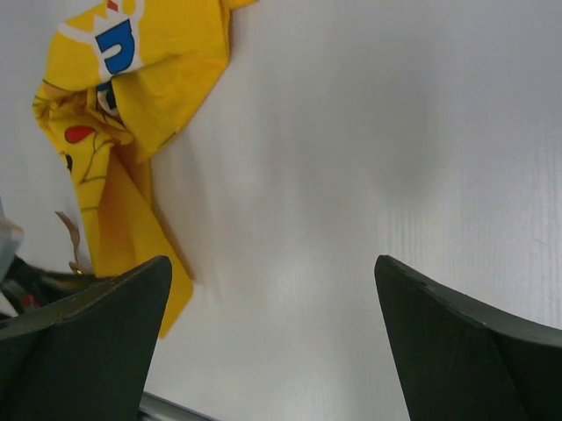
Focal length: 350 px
### How much farther forward along the gripper's axis is the cloth seen at 123,113 than the fingertips?
243 mm

### Quick one: is the cloth seen at 123,113 leftward of the tool tip? Return a boolean.
True

